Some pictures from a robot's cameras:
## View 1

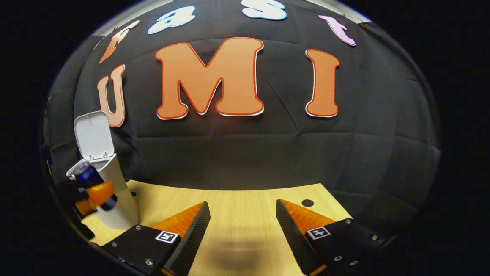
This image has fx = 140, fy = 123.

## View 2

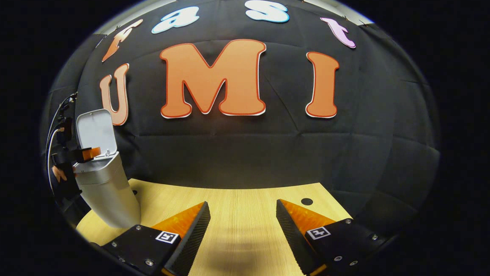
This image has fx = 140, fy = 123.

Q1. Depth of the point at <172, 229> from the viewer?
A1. Around 2.9 in.

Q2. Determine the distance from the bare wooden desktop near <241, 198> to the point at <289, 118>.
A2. Best guess: 17.1 in.

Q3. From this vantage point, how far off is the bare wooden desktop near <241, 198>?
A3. The camera is 21.5 in from the bare wooden desktop near <241, 198>.

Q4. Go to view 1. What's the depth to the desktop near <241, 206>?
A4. It's roughly 19.3 in from the lens.

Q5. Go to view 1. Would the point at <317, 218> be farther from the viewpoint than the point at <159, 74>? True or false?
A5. False.

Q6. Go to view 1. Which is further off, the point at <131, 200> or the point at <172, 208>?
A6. Probably the point at <172, 208>.

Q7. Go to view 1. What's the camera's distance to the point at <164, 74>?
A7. 14.4 in or so.

